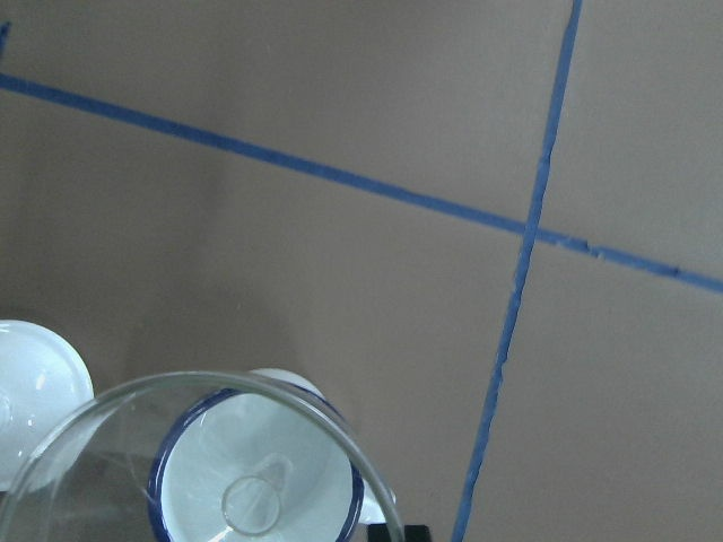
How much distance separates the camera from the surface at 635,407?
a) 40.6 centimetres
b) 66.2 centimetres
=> a) 40.6 centimetres
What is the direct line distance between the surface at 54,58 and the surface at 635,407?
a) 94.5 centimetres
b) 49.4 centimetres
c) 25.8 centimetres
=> b) 49.4 centimetres
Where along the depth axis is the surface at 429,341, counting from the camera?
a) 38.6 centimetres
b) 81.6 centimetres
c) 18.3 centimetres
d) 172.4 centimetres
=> a) 38.6 centimetres
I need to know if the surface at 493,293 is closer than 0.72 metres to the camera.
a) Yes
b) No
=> a) Yes
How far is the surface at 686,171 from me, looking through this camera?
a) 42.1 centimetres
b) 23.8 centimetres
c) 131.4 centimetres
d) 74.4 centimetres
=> a) 42.1 centimetres
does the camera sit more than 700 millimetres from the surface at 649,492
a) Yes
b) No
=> b) No
